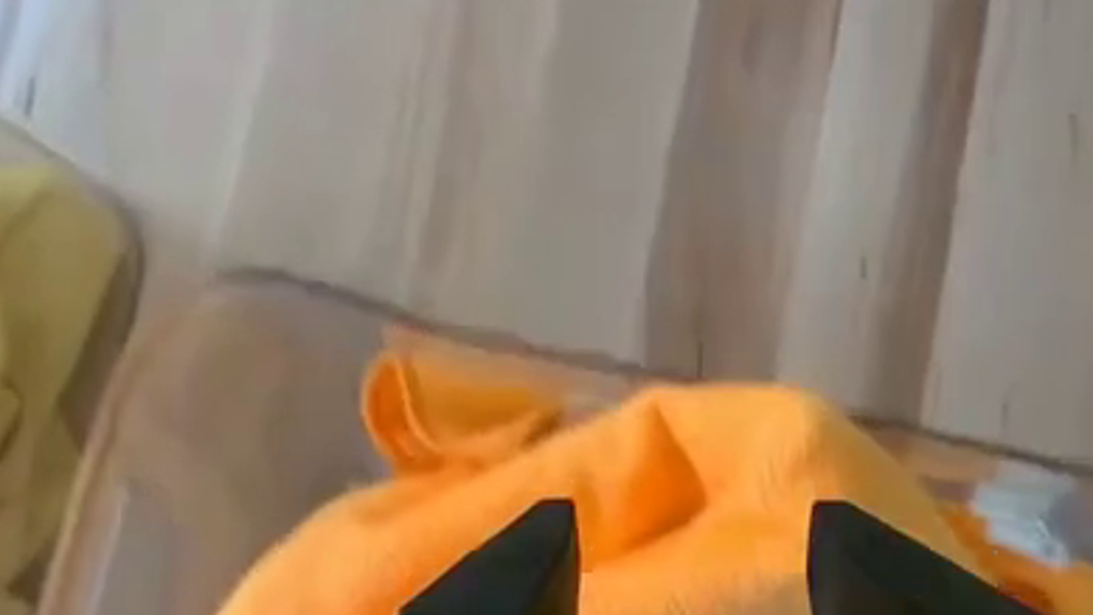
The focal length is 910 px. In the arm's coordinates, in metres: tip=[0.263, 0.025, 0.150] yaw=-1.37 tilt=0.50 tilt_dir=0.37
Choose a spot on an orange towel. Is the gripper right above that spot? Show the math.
Orange towel: pixel (706, 605)
Going straight down, the gripper lands at: (708, 535)
Error right in the image ≈ -0.001 m
Error up in the image ≈ -0.014 m
Image right, in the arm's axes = (cos(yaw), sin(yaw)) = (cos(-1.37), sin(-1.37)) = (0.199, -0.980)
Image up, in the arm's axes = (-sin(yaw), cos(yaw)) = (0.980, 0.199)
Move = error right · image right + error up · image up = -0.001 · (0.199, -0.980) + (-0.014) · (0.980, 0.199) = (-0.014, -0.002) m
Target = tip + move = (0.263, 0.025) + (-0.014, -0.002) = (0.249, 0.023) m
Distance to move = √((-0.014)² + (-0.002)²) = 0.014 m
Lined up (within 0.02 m)? 0.014 < 0.02, so yes
